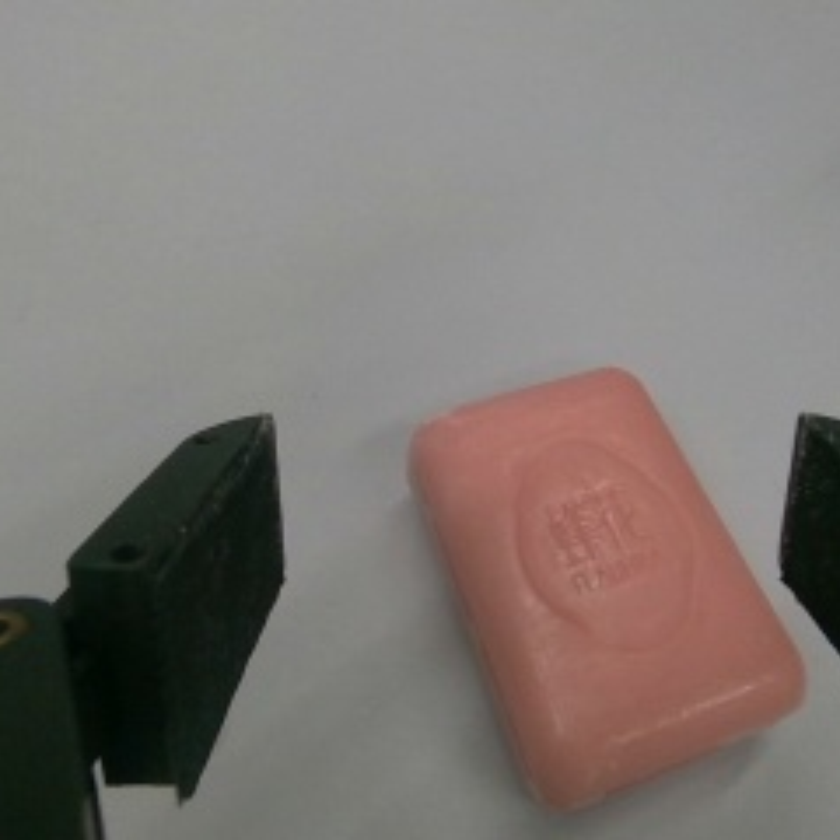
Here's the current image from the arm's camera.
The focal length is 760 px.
Q1. The soap less wide than 0.033 m?
A: Yes
B: No
A1. B: No

Q2. Longest side of the soap — how long?
A: 0.247 m
B: 0.076 m
C: 0.137 m
A2. B: 0.076 m

Q3. Work out how far the soap is from the camera's viewpoint.
A: 0.061 m
B: 0.131 m
A3. B: 0.131 m

